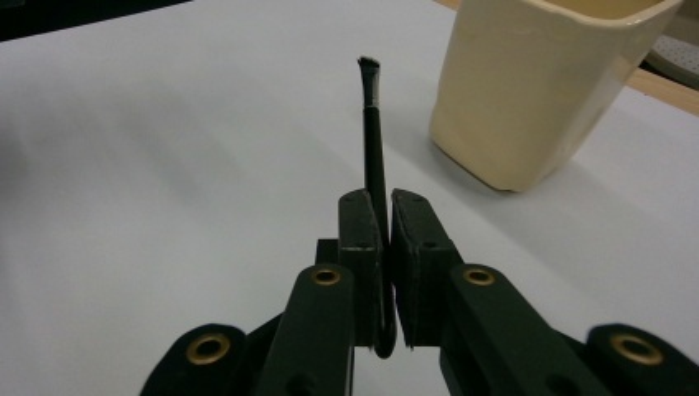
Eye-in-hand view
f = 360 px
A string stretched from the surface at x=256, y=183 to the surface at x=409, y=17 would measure 28.3 centimetres.
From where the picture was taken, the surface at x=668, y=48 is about 140.5 centimetres away.
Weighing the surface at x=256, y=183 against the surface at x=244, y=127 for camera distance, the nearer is the surface at x=256, y=183.
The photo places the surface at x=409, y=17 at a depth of 39.4 centimetres.
